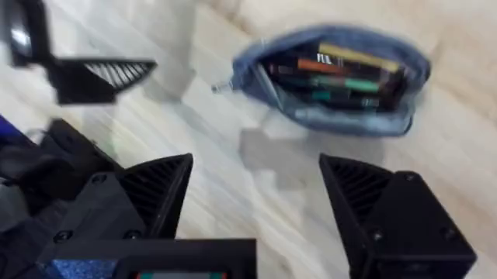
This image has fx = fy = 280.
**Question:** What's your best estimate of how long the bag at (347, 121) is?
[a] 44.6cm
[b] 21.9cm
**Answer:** b

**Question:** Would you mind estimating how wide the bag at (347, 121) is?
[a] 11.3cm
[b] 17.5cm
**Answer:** a

